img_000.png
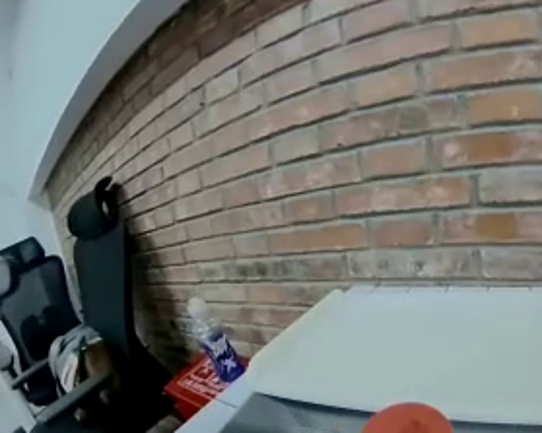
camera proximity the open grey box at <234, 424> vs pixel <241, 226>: The open grey box at <234, 424>.
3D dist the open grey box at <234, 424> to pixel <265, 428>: 0.024 metres.
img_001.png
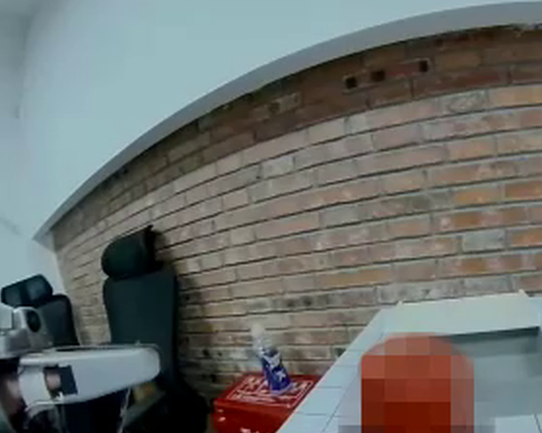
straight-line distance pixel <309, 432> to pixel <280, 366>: 0.575 metres.
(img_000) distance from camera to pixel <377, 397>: 0.131 metres.
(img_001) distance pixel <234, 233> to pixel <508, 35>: 0.990 metres.
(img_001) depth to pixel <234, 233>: 1.070 metres.
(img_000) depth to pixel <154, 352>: 1.371 metres.
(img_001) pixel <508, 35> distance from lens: 0.550 metres.
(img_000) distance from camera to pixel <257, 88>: 0.633 metres.
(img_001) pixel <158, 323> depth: 1.130 metres.
